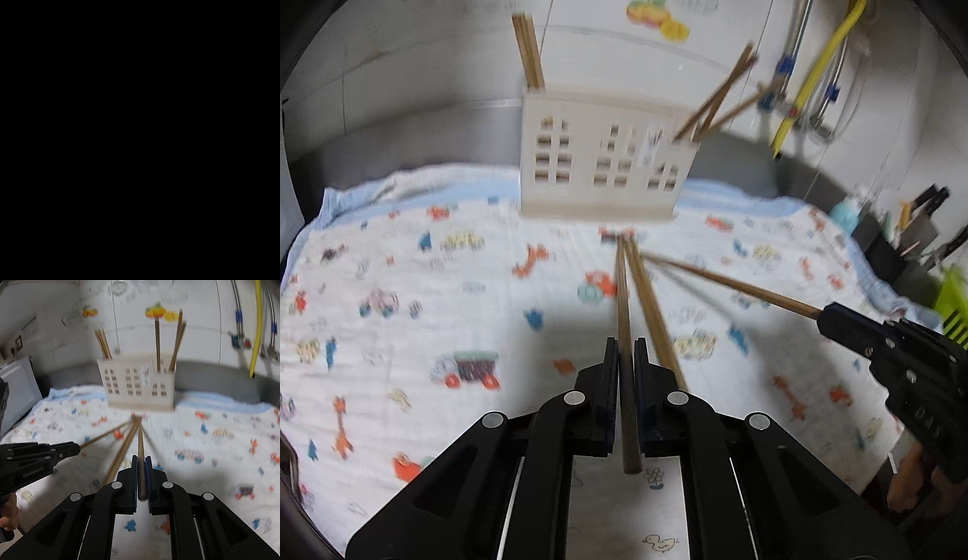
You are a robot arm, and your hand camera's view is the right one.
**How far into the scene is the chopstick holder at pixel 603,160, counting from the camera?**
Approximately 24.6 centimeters.

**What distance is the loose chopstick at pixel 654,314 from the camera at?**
Estimated at 21.8 centimeters.

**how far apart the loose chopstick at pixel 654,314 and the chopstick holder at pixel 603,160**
It comes to 15.8 centimeters.

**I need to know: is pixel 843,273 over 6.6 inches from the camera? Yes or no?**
Yes.

